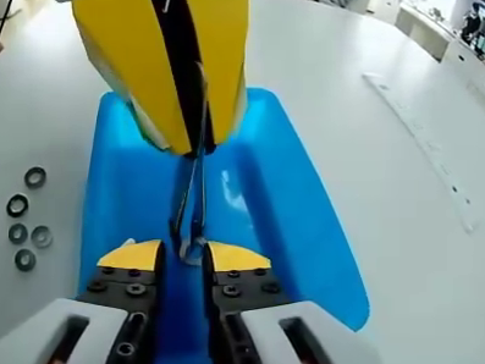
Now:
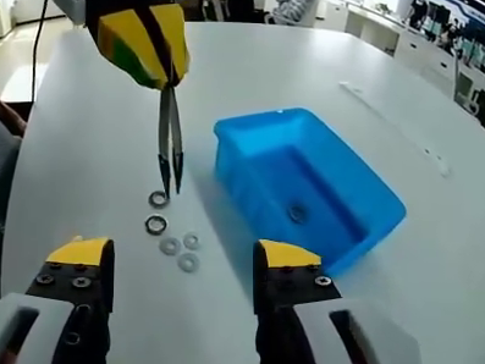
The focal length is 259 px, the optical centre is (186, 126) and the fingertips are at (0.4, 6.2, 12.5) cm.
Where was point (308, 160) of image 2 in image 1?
[258, 164]
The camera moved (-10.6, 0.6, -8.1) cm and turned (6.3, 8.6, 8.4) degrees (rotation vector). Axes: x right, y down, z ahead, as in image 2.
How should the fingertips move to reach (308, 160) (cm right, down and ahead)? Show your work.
Match in image 1: (258, 164)
Lens distortion: too large to triangulate
Estimated depth ≈ 27.0 cm
Right of the camera ≈ 13.9 cm
Down from the camera ≈ 3.9 cm
From the fingertips = (right, down, depth) − fingertips = (13.9, 3.9, 27.0) − (0.4, 6.2, 12.5) = (13.5, -2.3, 14.5) cm
If I closed now, would that point be between the fingertips? no
